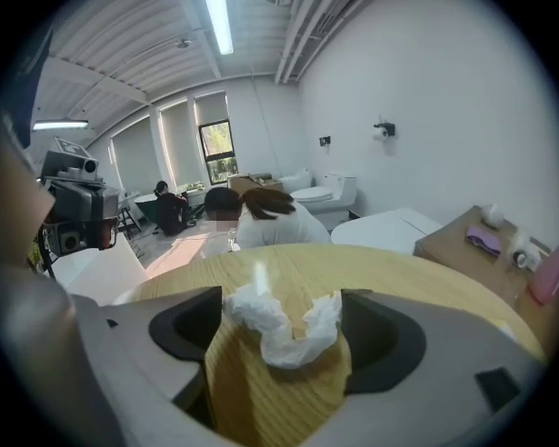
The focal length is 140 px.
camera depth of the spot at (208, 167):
2.8m
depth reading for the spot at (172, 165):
2.5m
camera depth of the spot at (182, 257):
1.3m
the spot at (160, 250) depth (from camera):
1.5m
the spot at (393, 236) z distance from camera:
0.5m
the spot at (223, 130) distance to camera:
2.5m
